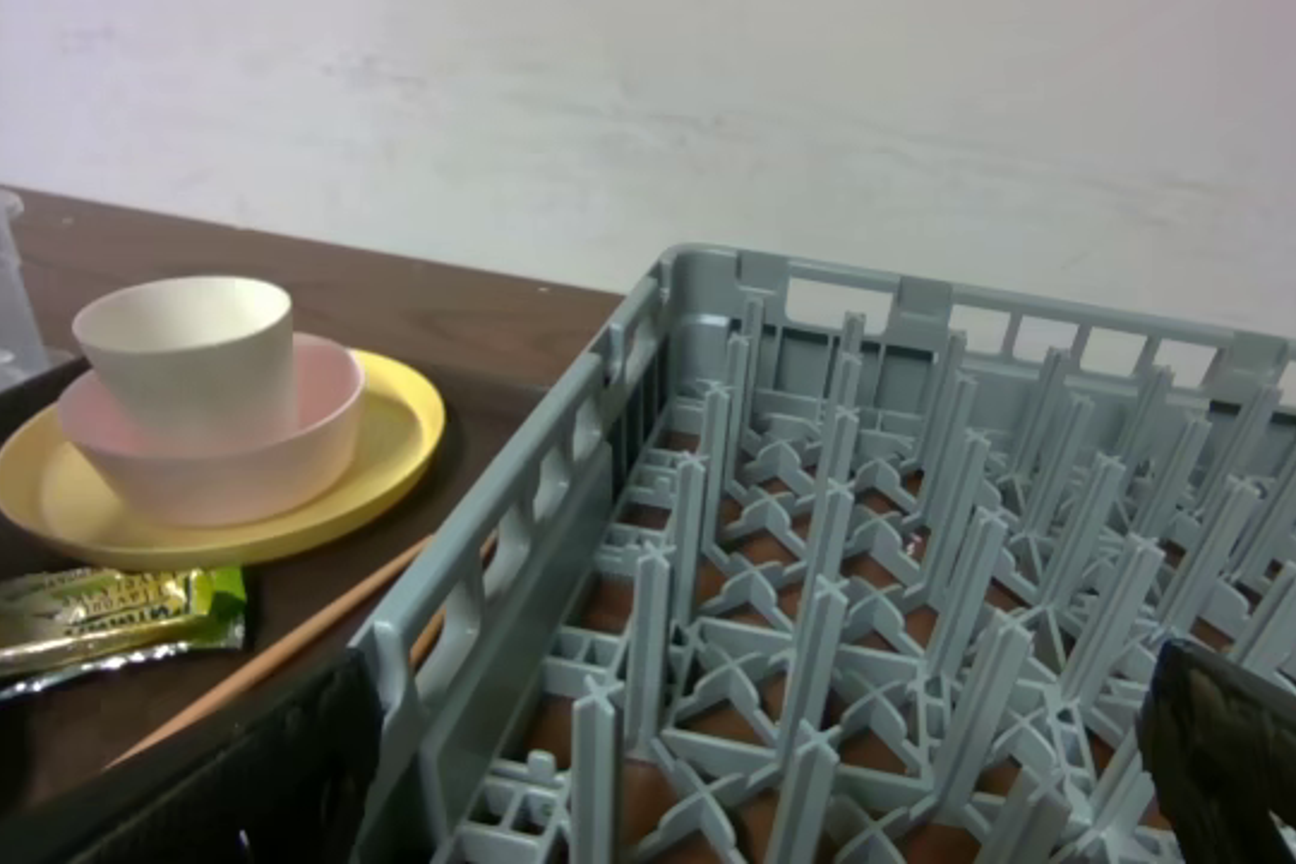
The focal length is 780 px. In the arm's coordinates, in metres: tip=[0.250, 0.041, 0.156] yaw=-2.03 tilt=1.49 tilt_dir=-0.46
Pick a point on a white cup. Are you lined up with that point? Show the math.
White cup: pixel (186, 406)
Going straight down, the gripper lands: below the image
Offset right in the image: about -0.218 m
Offset up in the image: about 0.204 m
Image right, in the arm's axes = (cos(yaw), sin(yaw)) = (cos(-2.03), sin(-2.03)) = (-0.443, -0.896)
Image up, in the arm's axes = (-sin(yaw), cos(yaw)) = (0.896, -0.443)
Move = offset right * image right + offset up * image up = -0.218 * (-0.443, -0.896) + 0.204 * (0.896, -0.443) = (0.279, 0.105) m
Target = tip + move = (0.250, 0.041) + (0.279, 0.105) = (0.529, 0.146) m
Length of the move = sqrt(0.279^2 + 0.105^2) = 0.298 m
Lined up (within 0.02 m)? 0.298 >= 0.02, so no
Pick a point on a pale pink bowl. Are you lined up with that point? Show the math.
Pale pink bowl: pixel (234, 488)
Going straight down, the gripper lands: below the image
Offset right in the image: about -0.208 m
Offset up in the image: about 0.203 m
Image right, in the arm's axes = (cos(yaw), sin(yaw)) = (cos(-2.03), sin(-2.03)) = (-0.443, -0.896)
Image up, in the arm's axes = (-sin(yaw), cos(yaw)) = (0.896, -0.443)
Move = offset right * image right + offset up * image up = -0.208 * (-0.443, -0.896) + 0.203 * (0.896, -0.443) = (0.274, 0.096) m
Target = tip + move = (0.250, 0.041) + (0.274, 0.096) = (0.524, 0.137) m
Length of the move = sqrt(0.274^2 + 0.096^2) = 0.290 m
Lined up (within 0.02 m)? 0.290 >= 0.02, so no
